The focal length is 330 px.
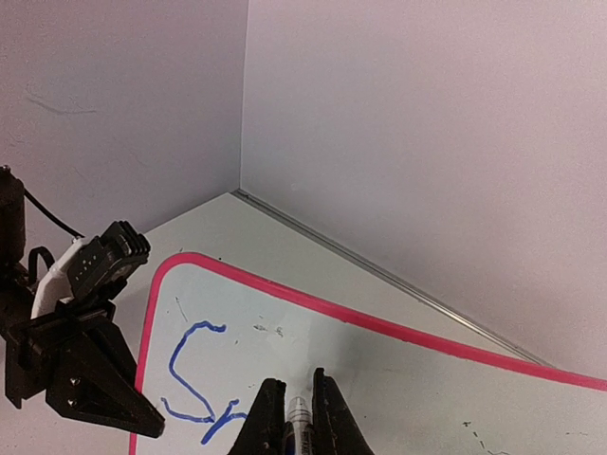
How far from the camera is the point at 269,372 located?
0.16 metres

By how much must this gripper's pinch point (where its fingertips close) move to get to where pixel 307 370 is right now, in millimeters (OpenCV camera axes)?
(3, 19, 57)

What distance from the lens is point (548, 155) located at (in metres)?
0.33

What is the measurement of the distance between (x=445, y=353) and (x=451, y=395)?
24mm

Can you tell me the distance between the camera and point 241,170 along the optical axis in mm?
764

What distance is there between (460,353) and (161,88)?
569mm

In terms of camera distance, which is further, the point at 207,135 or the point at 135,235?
the point at 207,135

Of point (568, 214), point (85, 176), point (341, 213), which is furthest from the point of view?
point (341, 213)

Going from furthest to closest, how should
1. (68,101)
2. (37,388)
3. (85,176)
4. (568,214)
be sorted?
(85,176) > (68,101) > (568,214) > (37,388)

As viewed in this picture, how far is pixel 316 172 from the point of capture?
0.62m

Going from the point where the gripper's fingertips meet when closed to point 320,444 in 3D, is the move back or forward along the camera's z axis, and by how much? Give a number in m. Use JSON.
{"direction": "back", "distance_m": 0.031}

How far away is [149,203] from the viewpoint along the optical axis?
23.39 inches

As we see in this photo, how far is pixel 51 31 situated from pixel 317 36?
417mm

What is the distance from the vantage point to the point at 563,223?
349 millimetres

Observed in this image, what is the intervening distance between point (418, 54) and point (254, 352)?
1.426ft

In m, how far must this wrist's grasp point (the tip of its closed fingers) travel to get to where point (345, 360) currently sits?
0.06

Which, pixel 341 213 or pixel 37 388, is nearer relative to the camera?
pixel 37 388

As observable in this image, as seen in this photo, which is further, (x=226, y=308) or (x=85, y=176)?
(x=85, y=176)

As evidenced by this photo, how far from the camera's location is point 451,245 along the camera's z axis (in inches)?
19.33

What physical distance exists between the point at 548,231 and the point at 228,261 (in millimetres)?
516

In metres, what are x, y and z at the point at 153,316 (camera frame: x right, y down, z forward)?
(-0.083, 0.051, 0.173)

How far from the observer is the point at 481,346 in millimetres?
459

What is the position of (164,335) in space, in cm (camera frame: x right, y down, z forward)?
(-7.6, 6.1, 17.1)

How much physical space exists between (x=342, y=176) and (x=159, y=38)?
15.95 inches

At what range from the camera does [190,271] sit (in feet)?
0.55

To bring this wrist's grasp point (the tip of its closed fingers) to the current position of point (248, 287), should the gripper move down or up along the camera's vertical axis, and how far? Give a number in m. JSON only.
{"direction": "up", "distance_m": 0.022}

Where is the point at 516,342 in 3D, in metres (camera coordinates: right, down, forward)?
(0.390, 0.203, 0.466)
